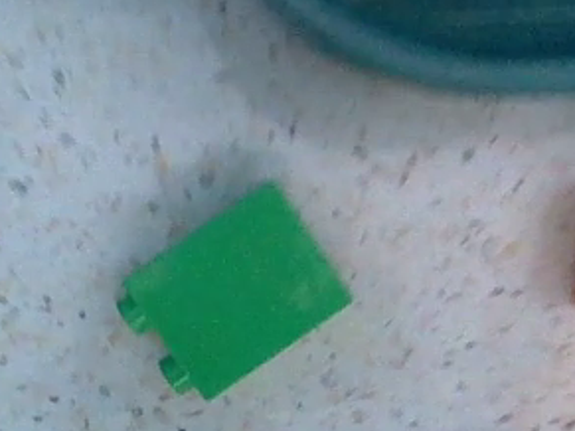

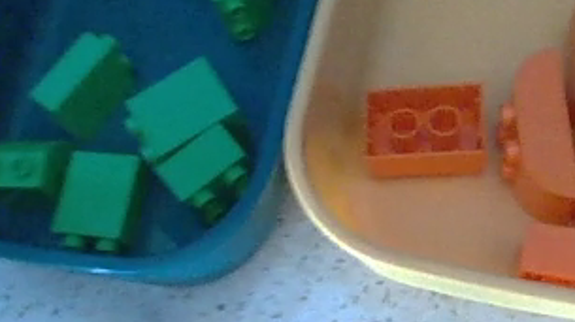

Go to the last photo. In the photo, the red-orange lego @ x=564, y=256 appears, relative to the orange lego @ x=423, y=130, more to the right.
